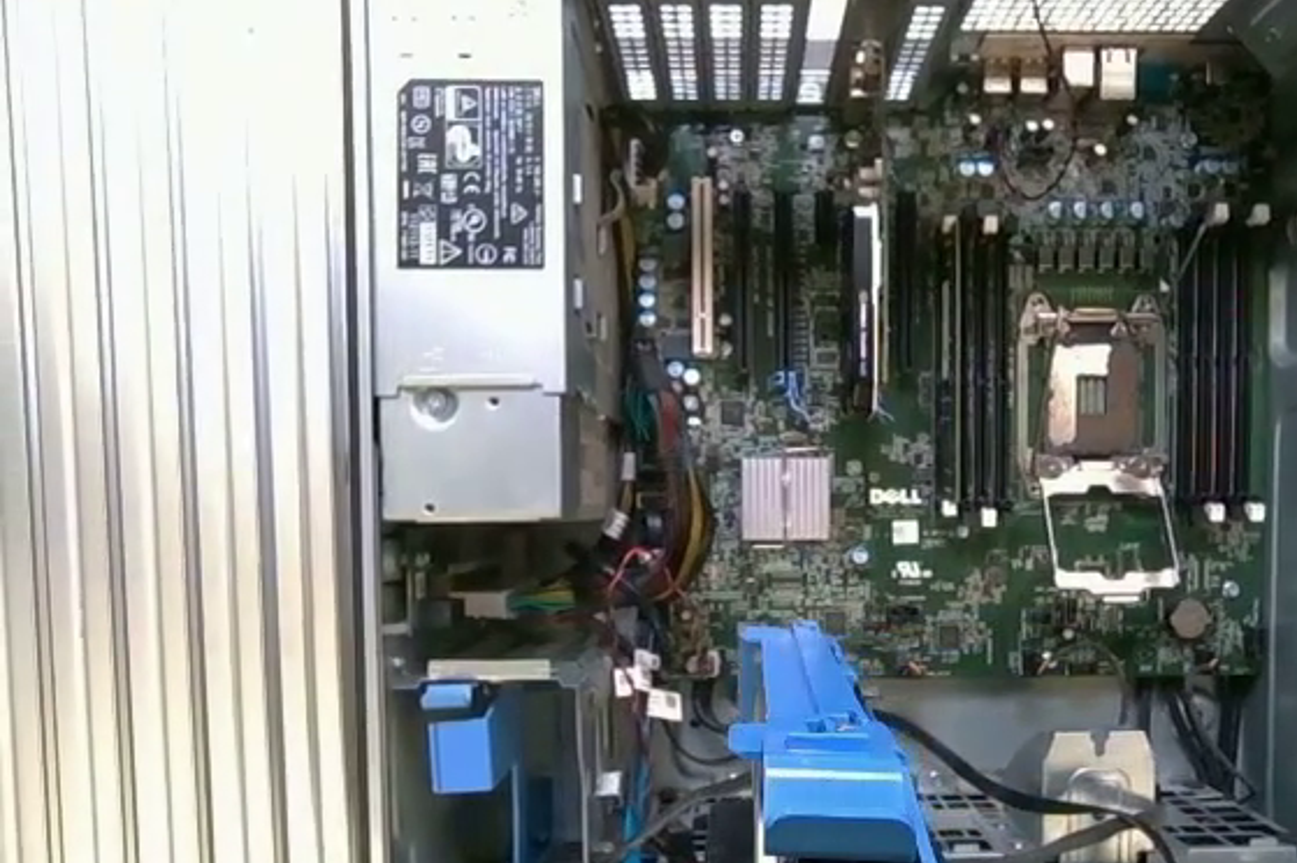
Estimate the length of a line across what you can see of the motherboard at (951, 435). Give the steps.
Physical size ≈ 29.3 cm
Opposite edges: (951, 96), (951, 673)
Size in the image = 673 − 96 = 577 px
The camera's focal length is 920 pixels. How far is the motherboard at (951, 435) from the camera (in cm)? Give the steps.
Distance = focal length × physical size / size in the image = 920 × 29.3 / 577 = 46.7 cm
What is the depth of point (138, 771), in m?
0.500
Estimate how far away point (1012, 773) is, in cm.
42.6
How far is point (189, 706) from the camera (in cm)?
49.8
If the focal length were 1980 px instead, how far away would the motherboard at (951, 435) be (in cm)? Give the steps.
Distance = focal length × physical size / size in the image = 1980 × 29.3 / 577 = 100.5 cm
